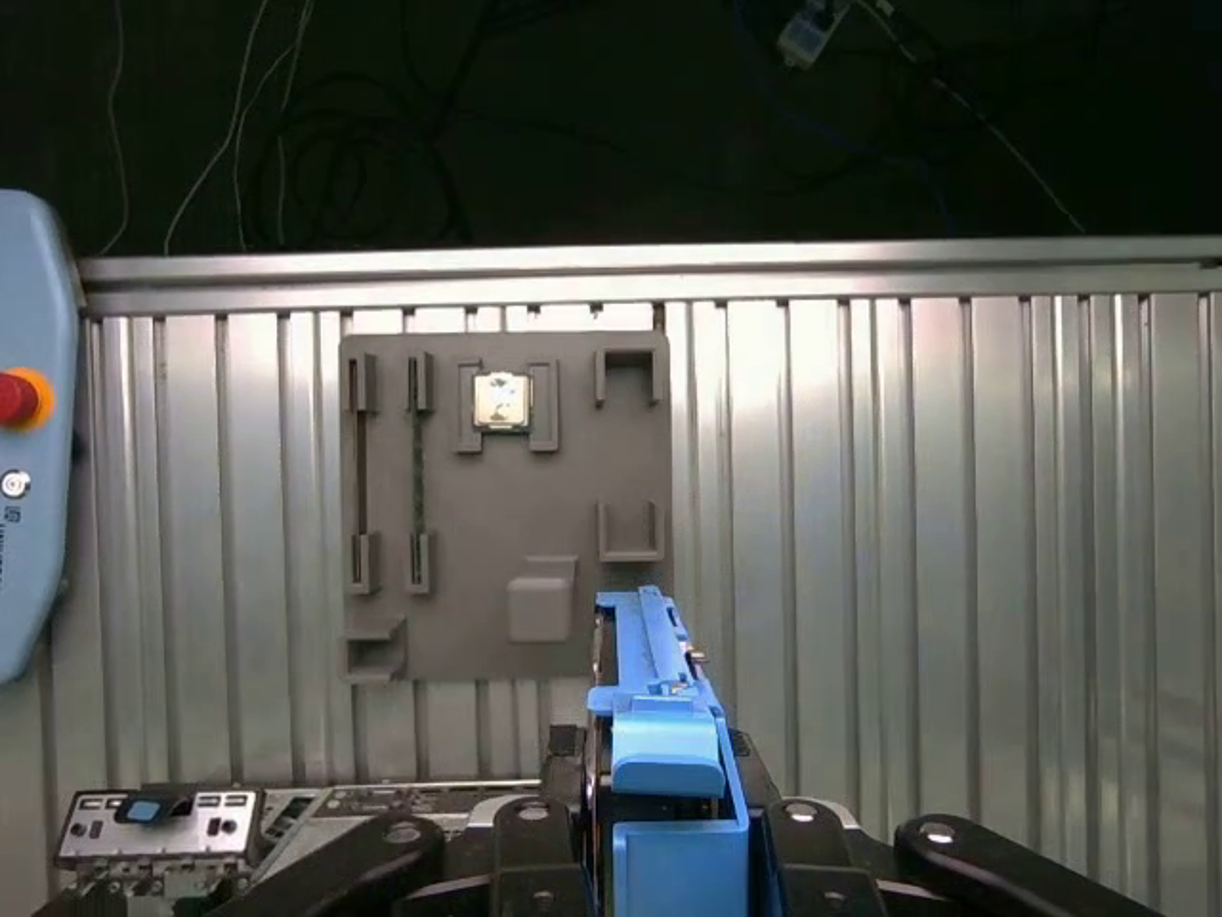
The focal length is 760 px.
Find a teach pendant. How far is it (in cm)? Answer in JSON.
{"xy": [23, 480], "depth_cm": 43.8}
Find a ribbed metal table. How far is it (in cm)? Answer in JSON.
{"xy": [955, 537], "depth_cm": 48.4}
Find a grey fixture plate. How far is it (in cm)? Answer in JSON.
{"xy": [506, 505], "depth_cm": 47.1}
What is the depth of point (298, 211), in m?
1.292
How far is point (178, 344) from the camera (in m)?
0.473
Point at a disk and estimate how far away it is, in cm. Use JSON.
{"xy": [503, 400], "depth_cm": 45.8}
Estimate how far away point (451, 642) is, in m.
0.473
